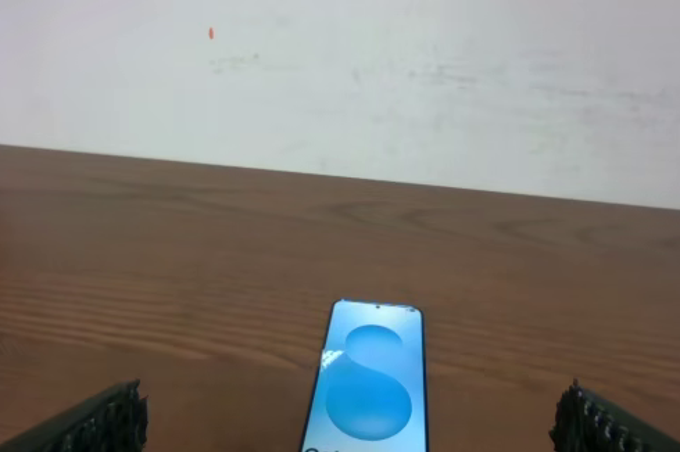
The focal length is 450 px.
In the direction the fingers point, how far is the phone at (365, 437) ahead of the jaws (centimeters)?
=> 12
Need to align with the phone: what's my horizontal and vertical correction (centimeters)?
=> right by 1, then down by 15
